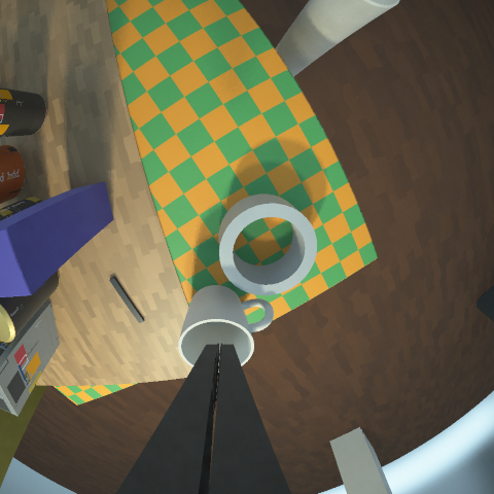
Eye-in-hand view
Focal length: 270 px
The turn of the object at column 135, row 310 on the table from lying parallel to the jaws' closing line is 68 degrees.
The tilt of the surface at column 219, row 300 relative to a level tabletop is 84 degrees.
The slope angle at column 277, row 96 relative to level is 0 degrees.
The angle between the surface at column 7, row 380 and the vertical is 0 degrees.
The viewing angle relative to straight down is 23 degrees.
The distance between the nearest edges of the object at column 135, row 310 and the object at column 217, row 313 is 68 millimetres.
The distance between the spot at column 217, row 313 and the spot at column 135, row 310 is 137 millimetres.
